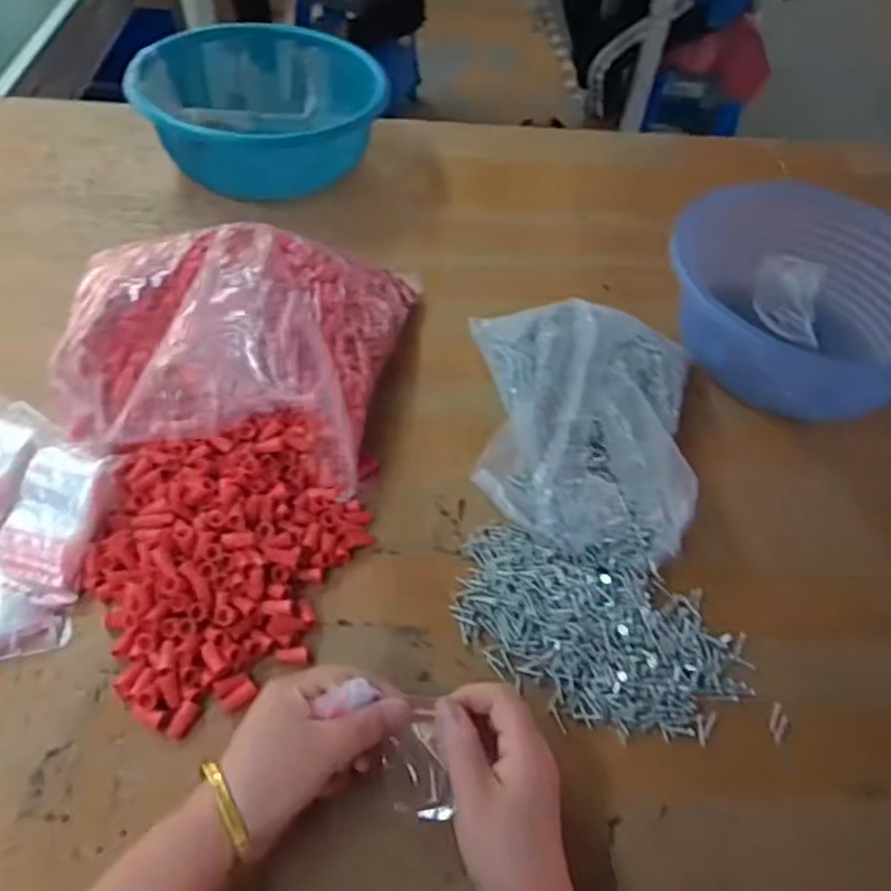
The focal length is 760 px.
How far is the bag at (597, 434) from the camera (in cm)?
65.4
